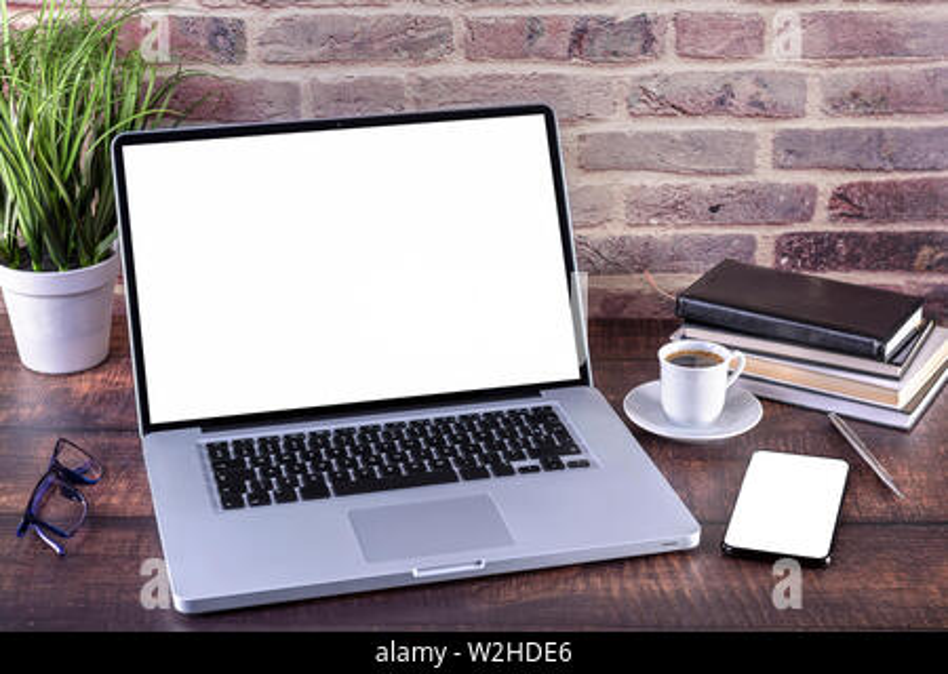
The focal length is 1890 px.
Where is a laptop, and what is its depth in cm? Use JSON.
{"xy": [369, 359], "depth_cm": 148.5}
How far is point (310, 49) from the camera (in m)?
1.62
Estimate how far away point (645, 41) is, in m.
1.62
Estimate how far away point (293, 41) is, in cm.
161.7
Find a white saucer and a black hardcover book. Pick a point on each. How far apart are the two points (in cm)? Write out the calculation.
White saucer: pixel (666, 428), depth ≈ 146.2 cm
Black hardcover book: pixel (801, 310), depth ≈ 152.1 cm
Gap in the image plane ≈ 14.7 cm
Depth gap = 152.1 − 146.2 = 5.9 cm
Straight-line distance = √(gap in the image plane² + depth gap²) = √(14.7² + 5.9²) = 15.8 cm
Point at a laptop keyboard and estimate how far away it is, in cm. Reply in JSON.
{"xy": [390, 458], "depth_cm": 140.5}
